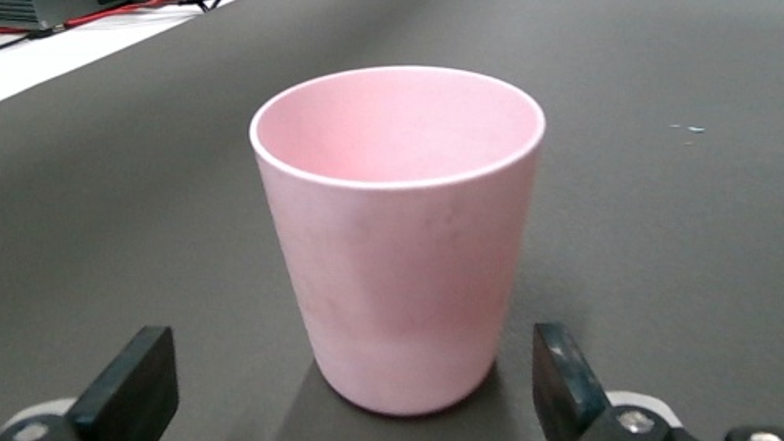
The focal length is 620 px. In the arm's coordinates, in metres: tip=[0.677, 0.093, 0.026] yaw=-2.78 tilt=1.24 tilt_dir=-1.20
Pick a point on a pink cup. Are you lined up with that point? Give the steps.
Pink cup: pixel (399, 230)
Going straight down, the gripper lands at: (357, 366)
Gap right in the image ≈ 0.014 m
Gap up in the image ≈ -0.008 m (measured parallel to the ground, though from here the point appears above the landing spot)
Image right, in the arm's axes = (cos(yaw), sin(yaw)) = (cos(-2.78), sin(-2.78)) = (-0.935, -0.354)
Image up, in the arm's axes = (-sin(yaw), cos(yaw)) = (0.354, -0.935)
Move = gap right · image right + gap up · image up = 0.014 · (-0.935, -0.354) + (-0.008) · (0.354, -0.935) = (-0.016, 0.003) m
Target = tip + move = (0.677, 0.093) + (-0.016, 0.003) = (0.661, 0.096) m
Distance to move = √((-0.016)² + 0.003²) = 0.016 m
Lined up (within 0.02 m)? 0.016 < 0.02, so yes
